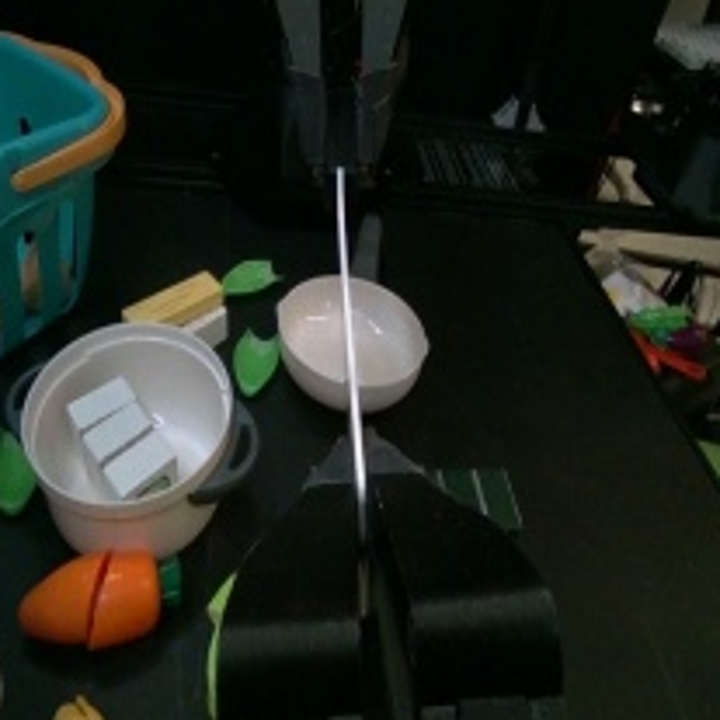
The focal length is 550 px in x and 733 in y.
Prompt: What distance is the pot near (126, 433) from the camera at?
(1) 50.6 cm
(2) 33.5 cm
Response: 2

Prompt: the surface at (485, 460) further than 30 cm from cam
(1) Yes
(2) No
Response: 1

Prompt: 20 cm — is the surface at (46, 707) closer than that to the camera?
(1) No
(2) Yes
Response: 1

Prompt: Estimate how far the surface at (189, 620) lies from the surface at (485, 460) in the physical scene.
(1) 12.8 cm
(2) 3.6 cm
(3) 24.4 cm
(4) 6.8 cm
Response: 3

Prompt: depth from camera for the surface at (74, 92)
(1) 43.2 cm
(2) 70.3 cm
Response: 1

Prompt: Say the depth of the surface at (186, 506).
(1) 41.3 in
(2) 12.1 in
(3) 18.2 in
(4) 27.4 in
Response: 2

